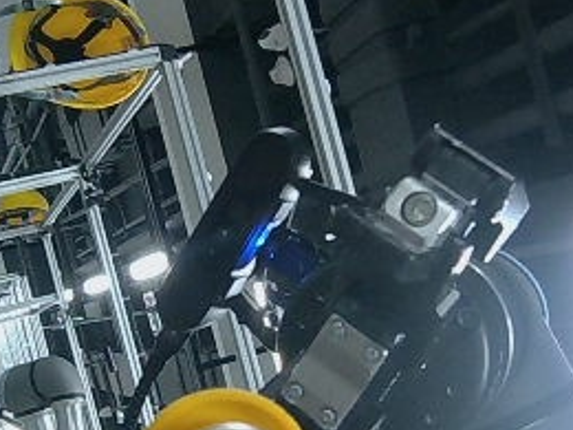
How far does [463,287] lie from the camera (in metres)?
0.337

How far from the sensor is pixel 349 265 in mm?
325

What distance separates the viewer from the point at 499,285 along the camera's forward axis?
1.459ft

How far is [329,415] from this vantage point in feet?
0.980

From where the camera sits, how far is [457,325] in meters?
0.342

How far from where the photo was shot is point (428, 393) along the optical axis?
1.128ft

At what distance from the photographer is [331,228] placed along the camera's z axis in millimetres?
374

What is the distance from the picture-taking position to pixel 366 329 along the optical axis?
1.012 feet
